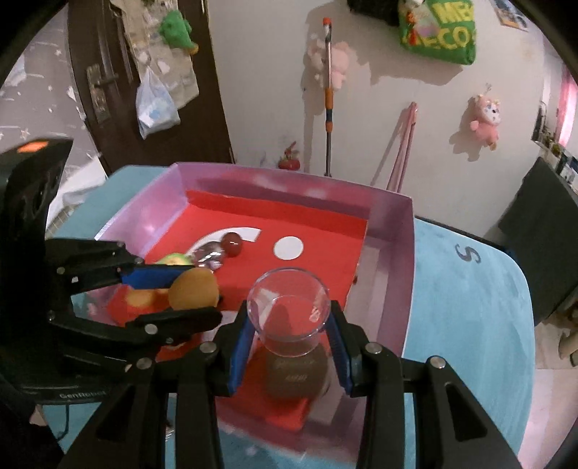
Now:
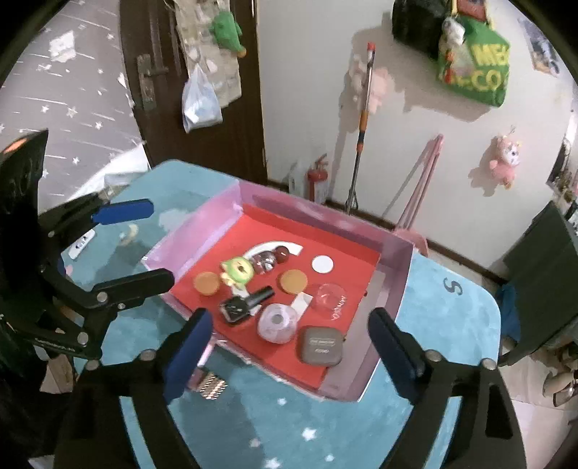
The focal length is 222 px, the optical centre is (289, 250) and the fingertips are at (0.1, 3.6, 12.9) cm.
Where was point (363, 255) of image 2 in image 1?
[345, 228]
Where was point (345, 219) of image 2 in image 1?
[316, 185]
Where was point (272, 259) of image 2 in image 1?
[219, 253]
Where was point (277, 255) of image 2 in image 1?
[226, 245]
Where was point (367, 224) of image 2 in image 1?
[345, 185]
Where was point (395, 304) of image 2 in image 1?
[404, 287]
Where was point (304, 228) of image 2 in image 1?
[263, 206]
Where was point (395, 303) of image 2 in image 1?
[403, 286]
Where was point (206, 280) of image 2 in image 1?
[138, 293]
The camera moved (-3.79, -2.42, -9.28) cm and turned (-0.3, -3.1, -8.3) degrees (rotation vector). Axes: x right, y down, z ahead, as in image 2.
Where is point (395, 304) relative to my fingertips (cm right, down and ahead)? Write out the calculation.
In image 1: (404, 287)
Lens distortion: too large to triangulate
Depth by eye ≈ 23.8 cm
Right of the camera ≈ 12.7 cm
Down from the camera ≈ 6.5 cm
Offset = (right, down, depth) − fingertips = (12.7, 6.5, 23.8) − (0.1, 3.6, 12.9) = (12.6, 2.9, 10.9) cm
Between the fingers? no
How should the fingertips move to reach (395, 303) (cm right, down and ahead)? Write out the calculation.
In image 1: (403, 286)
Lens distortion: too large to triangulate
Depth by eye ≈ 24.2 cm
Right of the camera ≈ 12.9 cm
Down from the camera ≈ 6.5 cm
Offset = (right, down, depth) − fingertips = (12.9, 6.5, 24.2) − (0.1, 3.6, 12.9) = (12.8, 2.9, 11.3) cm
Between the fingers? no
